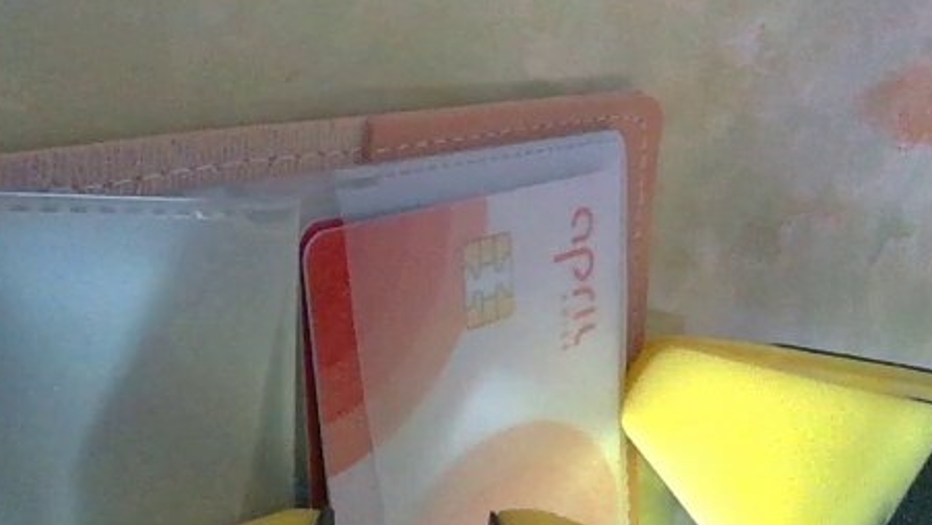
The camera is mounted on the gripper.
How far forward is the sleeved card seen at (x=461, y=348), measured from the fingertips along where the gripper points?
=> 19 mm
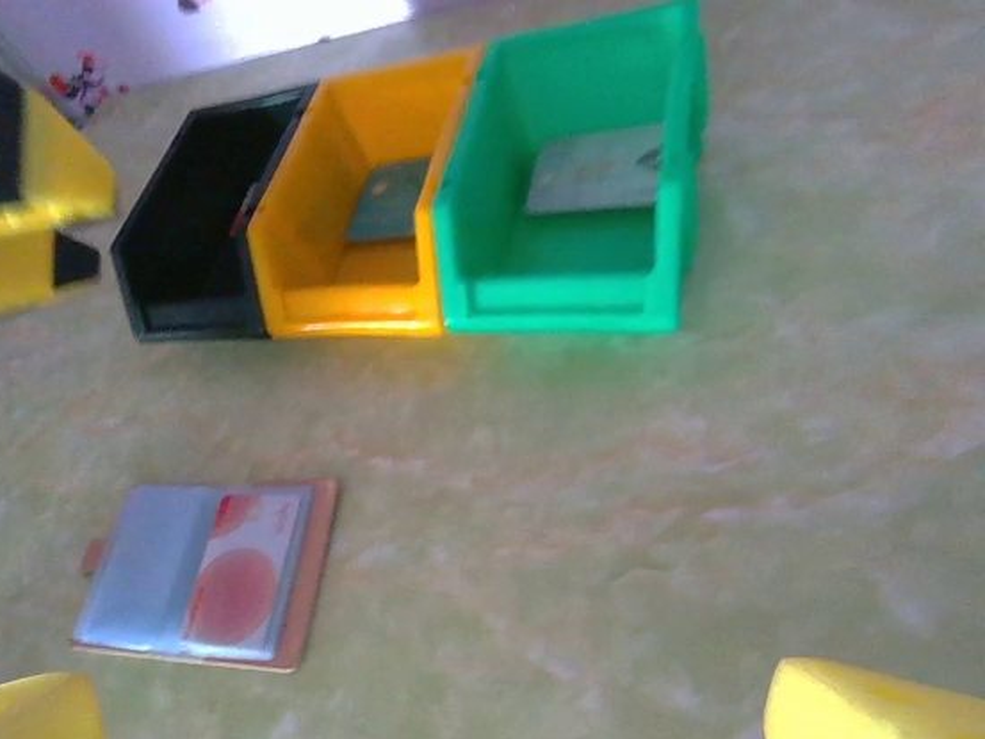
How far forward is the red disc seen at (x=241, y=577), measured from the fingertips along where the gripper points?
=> 237 mm
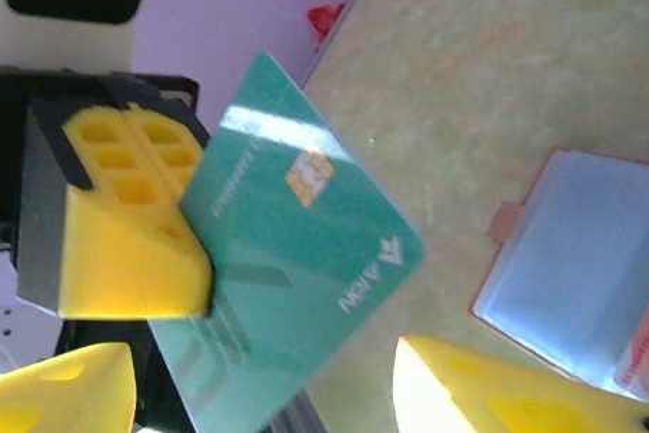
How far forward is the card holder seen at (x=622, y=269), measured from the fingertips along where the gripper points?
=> 121 mm
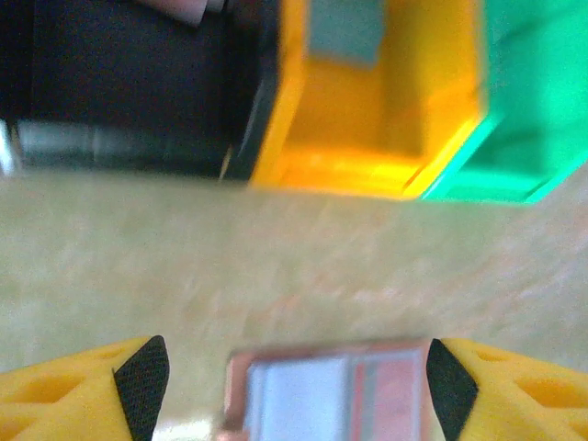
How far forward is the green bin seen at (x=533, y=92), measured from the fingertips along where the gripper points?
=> 237 mm
